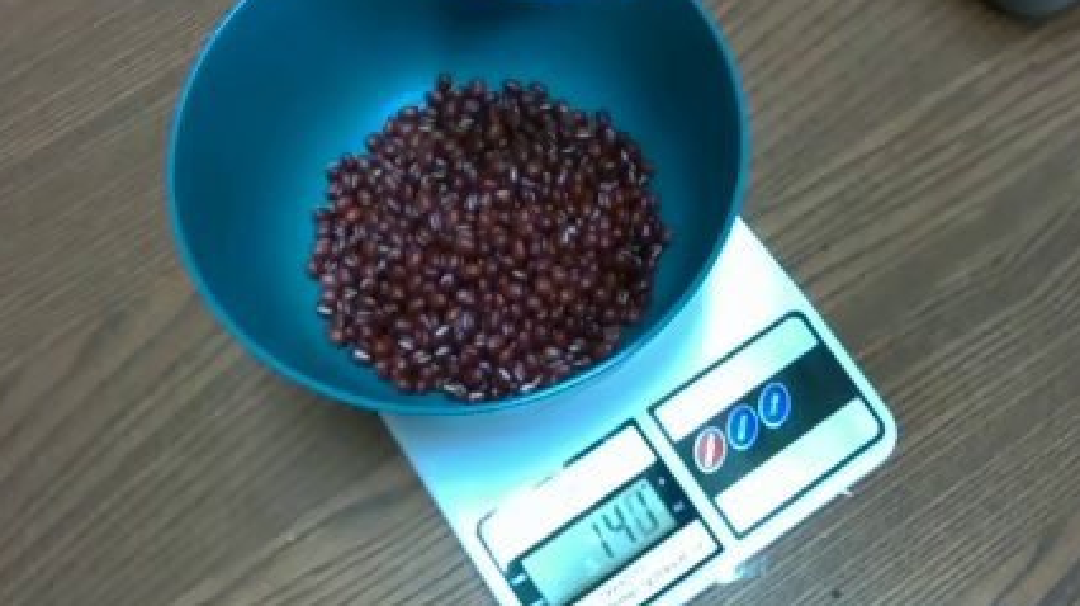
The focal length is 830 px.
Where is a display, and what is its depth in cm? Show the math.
Location: (627, 523)
Edge pixels: (536, 586), (662, 502)
Apparent size = sqrt((662 - 536)^2 + (586 - 502)^2) = 151 px
Real size ≈ 5.3 cm
Distance from the camera = focal length * real size / apparent size = 830 * 5.3 / 151 = 29.1 cm
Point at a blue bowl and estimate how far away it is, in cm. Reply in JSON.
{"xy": [335, 44], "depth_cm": 28.3}
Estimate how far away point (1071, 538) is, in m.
0.30
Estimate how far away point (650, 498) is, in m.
0.29
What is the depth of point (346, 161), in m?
0.30
